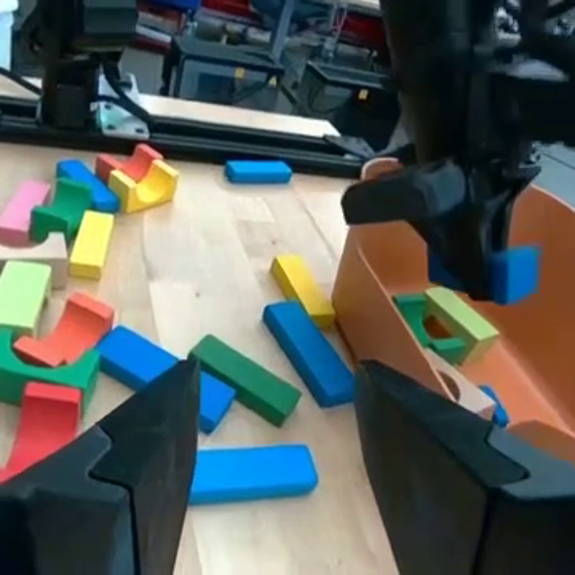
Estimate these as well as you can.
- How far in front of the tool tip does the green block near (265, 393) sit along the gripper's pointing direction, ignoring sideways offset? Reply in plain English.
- The fingertips would draw level with the green block near (265, 393) after a forward move of 181mm.
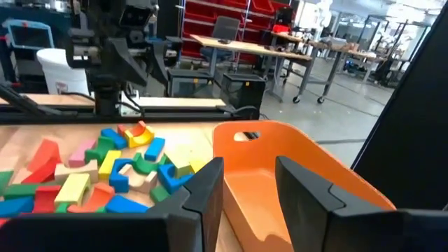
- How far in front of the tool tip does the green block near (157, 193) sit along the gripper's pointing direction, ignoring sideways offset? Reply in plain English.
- The fingertips would draw level with the green block near (157, 193) after a forward move of 218mm.
